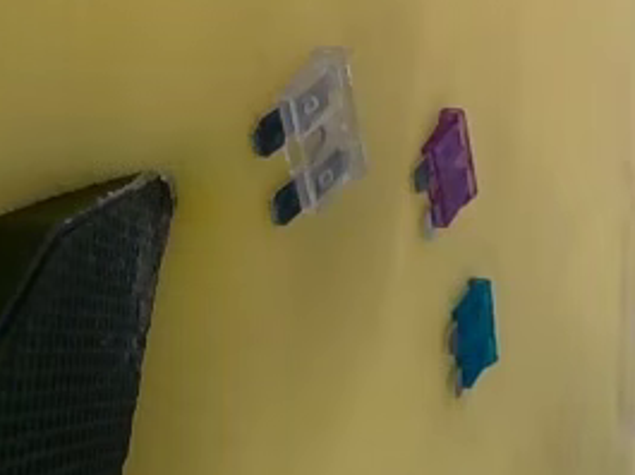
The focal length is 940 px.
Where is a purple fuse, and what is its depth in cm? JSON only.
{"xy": [449, 169], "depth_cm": 17.8}
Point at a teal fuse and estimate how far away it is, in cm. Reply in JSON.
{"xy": [475, 334], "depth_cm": 19.2}
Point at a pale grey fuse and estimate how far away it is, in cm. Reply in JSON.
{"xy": [310, 128], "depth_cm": 12.9}
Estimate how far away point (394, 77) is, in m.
0.16
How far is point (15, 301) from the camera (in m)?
0.07
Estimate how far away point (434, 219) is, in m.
0.18
